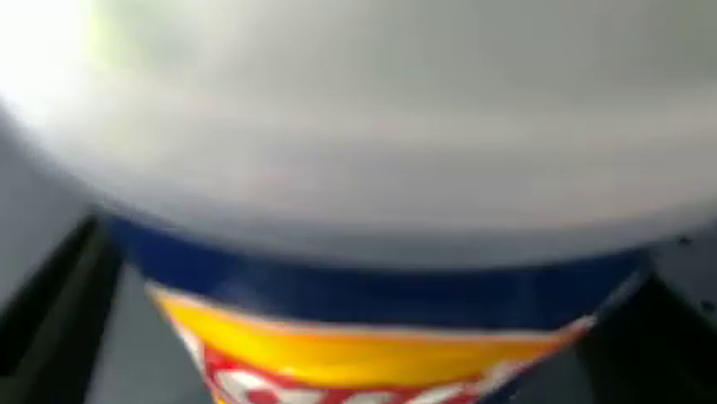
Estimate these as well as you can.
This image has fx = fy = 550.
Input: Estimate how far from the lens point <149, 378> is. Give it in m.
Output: 0.210
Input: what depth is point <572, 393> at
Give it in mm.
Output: 216
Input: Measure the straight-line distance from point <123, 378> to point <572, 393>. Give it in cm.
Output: 17.5
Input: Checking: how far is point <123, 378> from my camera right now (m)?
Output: 0.209
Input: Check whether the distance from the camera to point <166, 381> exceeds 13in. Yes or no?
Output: no
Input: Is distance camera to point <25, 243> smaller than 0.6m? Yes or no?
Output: yes
